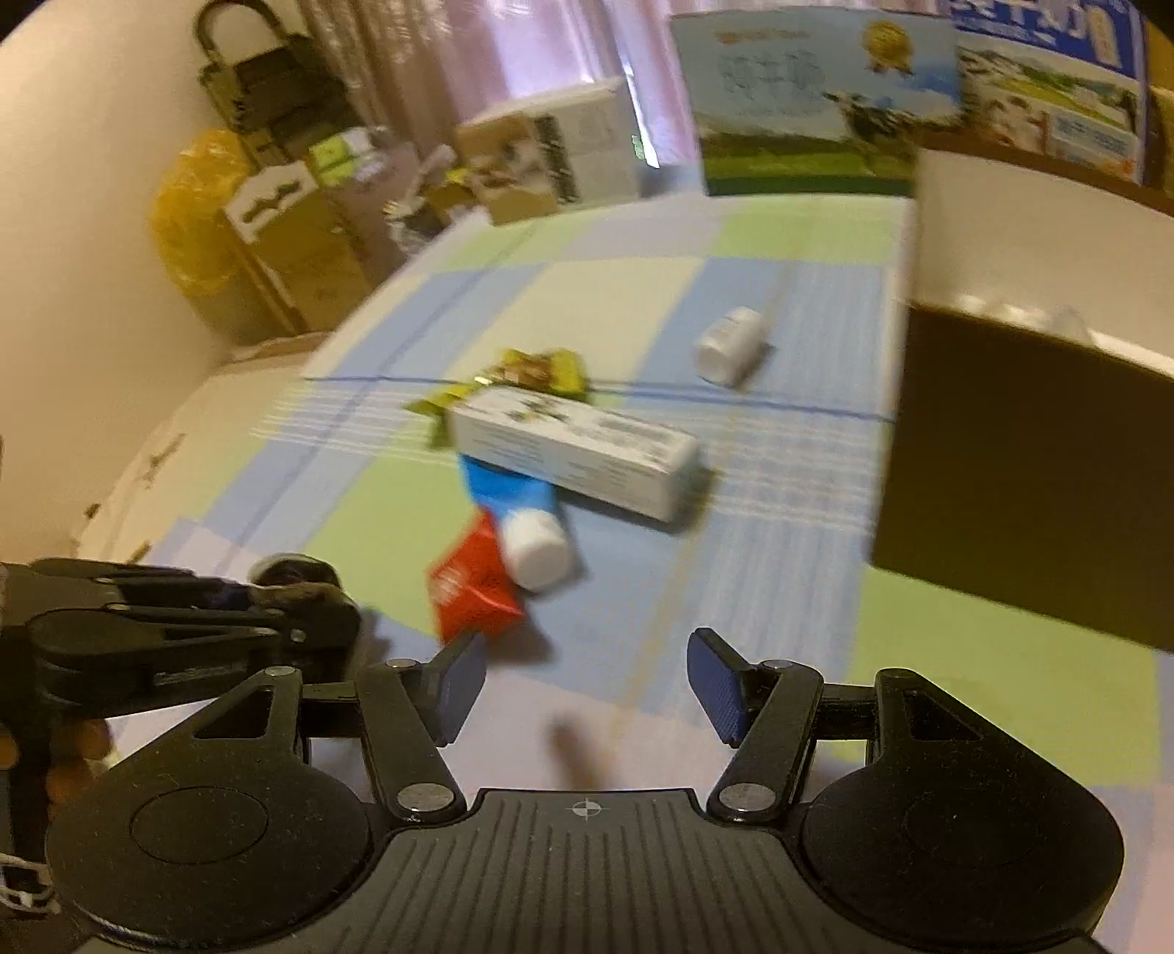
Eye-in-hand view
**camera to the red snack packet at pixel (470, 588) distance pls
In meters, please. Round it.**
The red snack packet at pixel (470, 588) sits about 0.21 m away.

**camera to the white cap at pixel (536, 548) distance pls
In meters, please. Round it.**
The white cap at pixel (536, 548) sits about 0.22 m away.

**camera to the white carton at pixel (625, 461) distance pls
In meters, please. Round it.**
The white carton at pixel (625, 461) sits about 0.23 m away.

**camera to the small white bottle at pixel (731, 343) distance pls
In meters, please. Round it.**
The small white bottle at pixel (731, 343) sits about 0.28 m away.

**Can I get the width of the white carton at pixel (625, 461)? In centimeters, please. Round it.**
Roughly 4 cm.

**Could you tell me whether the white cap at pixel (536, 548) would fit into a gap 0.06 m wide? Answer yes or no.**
Yes

